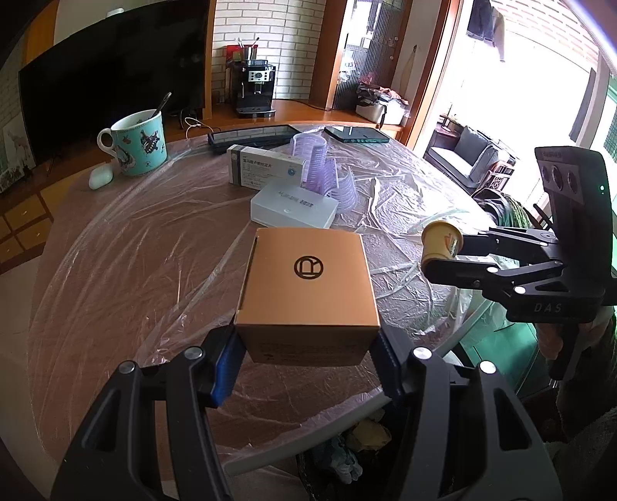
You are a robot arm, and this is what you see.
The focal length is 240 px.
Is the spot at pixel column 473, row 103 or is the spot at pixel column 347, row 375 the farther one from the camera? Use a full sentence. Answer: Between the spot at pixel column 347, row 375 and the spot at pixel column 473, row 103, the one that lies farther from the camera is the spot at pixel column 473, row 103.
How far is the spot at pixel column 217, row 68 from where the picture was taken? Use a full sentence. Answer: The depth of the spot at pixel column 217, row 68 is 1170 mm.
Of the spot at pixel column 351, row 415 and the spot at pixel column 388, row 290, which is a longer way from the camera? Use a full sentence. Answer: Of the spot at pixel column 351, row 415 and the spot at pixel column 388, row 290, the one sitting further away is the spot at pixel column 388, row 290.
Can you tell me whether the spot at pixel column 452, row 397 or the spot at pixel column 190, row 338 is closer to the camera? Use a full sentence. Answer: Looking at the spot at pixel column 452, row 397 and the spot at pixel column 190, row 338, what sits nearer the lens is the spot at pixel column 452, row 397.
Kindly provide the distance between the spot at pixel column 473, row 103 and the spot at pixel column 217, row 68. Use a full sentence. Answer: The real-world distance between the spot at pixel column 473, row 103 and the spot at pixel column 217, row 68 is approximately 2943 mm.
